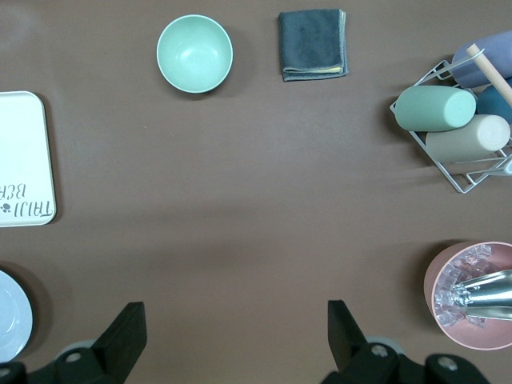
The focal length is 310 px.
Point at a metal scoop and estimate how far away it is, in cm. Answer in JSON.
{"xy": [473, 298], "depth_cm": 55.9}
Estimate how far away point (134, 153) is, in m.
0.617
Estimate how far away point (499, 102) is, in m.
0.497
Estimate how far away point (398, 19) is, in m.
0.584
